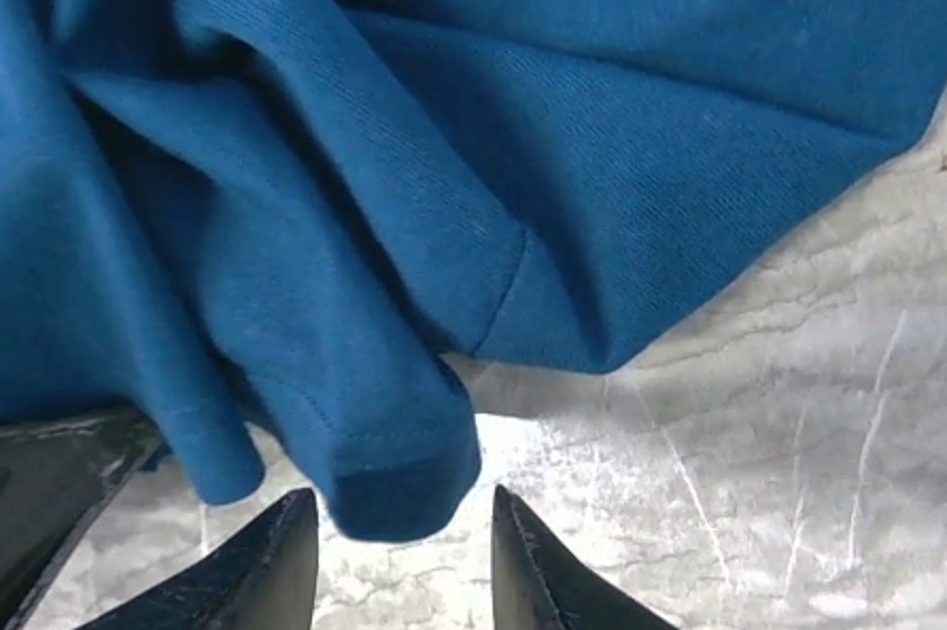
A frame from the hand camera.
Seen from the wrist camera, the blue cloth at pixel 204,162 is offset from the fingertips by 1.1 inches left.
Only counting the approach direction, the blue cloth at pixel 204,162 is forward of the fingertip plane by 1.1 inches.
